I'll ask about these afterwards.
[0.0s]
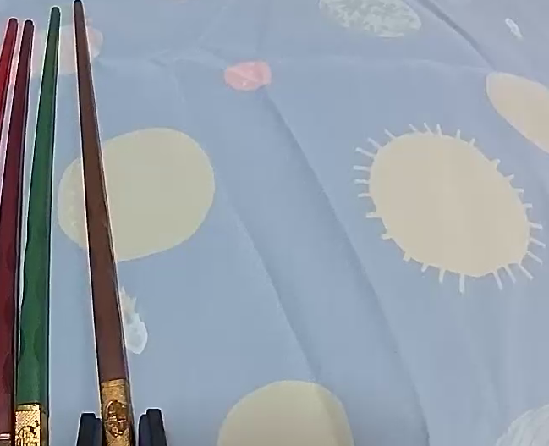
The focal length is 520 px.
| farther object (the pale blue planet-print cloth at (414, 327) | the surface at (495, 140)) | The surface at (495, 140). |
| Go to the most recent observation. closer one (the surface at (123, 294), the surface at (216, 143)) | The surface at (123, 294). |
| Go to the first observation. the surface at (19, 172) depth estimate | 164 millimetres. |
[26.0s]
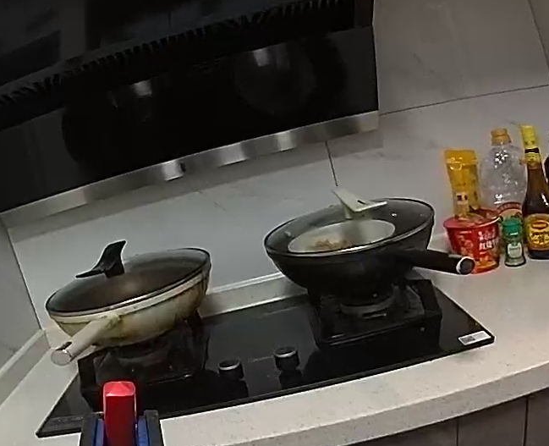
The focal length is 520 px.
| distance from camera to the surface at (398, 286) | 1018 millimetres. |
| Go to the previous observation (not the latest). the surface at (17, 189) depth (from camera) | 159 millimetres. |
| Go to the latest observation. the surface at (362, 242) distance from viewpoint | 860 millimetres. |
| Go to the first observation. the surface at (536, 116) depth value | 215 millimetres. |
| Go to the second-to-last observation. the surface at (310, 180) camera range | 172 millimetres. |
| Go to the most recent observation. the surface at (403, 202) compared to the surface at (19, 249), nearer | The surface at (403, 202). |
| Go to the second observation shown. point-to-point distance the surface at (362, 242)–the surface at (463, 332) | 222 millimetres. |
